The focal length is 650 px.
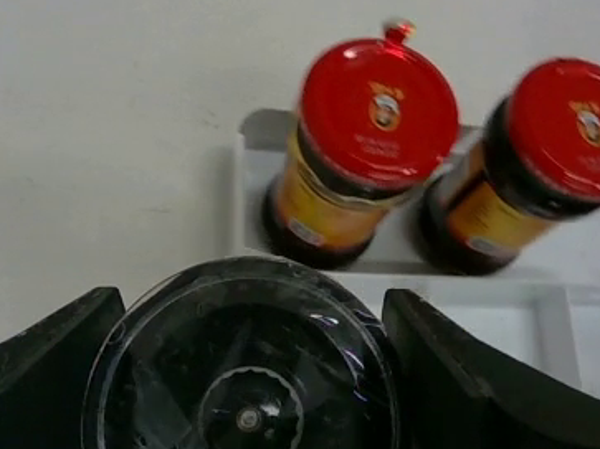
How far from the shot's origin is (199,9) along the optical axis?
1.397 ft

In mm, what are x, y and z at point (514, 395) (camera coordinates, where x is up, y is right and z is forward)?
(-22, 28, 84)

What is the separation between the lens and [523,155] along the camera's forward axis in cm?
27.0

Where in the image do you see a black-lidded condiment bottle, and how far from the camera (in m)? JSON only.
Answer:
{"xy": [243, 426], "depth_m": 0.115}

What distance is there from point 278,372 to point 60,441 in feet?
0.130

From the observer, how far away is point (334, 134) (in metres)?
0.250

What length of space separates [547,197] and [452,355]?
0.196m

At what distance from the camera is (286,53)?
0.426 m

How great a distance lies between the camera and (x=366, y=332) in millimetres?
125

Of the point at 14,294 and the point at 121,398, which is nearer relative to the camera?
the point at 121,398

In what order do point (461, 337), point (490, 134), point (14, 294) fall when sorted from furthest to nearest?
1. point (14, 294)
2. point (490, 134)
3. point (461, 337)

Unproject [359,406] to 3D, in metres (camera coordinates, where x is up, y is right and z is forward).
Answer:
(-0.034, 0.011, 0.119)

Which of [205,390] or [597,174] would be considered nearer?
[205,390]

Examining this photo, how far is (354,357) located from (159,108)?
0.303 m

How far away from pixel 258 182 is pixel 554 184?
0.568 ft

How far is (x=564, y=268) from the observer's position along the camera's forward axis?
403 millimetres

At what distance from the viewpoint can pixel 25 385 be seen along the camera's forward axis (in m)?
0.091

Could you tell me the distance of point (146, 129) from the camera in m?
0.386
